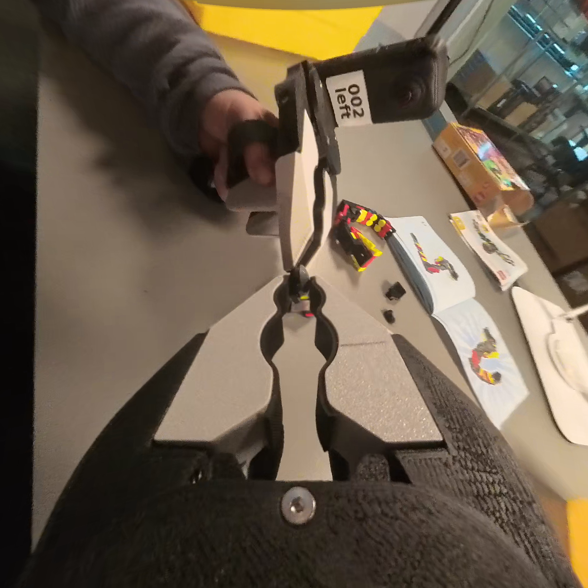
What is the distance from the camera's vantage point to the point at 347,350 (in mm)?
88

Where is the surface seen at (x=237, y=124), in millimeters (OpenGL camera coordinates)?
(-35, 105, -185)

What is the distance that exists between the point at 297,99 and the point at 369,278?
0.187 m

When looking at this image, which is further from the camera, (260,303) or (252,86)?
(252,86)

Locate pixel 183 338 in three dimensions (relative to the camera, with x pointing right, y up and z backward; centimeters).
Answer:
(-7.4, -3.1, -19.5)

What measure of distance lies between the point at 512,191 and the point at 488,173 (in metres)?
0.063

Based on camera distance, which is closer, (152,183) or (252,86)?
(152,183)

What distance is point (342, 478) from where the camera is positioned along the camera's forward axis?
0.198 m

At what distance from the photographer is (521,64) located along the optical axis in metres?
3.243

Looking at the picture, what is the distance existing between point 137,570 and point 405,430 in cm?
5.5

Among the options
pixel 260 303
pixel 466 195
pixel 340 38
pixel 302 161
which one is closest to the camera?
pixel 260 303

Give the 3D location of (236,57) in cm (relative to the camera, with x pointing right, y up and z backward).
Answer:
(-7.3, 29.7, -38.0)

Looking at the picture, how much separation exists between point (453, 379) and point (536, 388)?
16.1cm

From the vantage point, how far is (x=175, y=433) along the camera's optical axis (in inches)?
2.57

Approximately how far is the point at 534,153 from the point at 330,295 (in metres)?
5.612

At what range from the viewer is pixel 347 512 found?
4.7 centimetres

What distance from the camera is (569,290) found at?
2.216 m

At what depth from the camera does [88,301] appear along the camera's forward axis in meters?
0.180

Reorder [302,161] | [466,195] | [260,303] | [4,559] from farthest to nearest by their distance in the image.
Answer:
[466,195] → [4,559] → [302,161] → [260,303]

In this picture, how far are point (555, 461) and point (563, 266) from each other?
271.6 centimetres

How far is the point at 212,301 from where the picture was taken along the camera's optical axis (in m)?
0.217

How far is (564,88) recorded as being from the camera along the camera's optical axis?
11.288 feet

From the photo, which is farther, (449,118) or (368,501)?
(449,118)
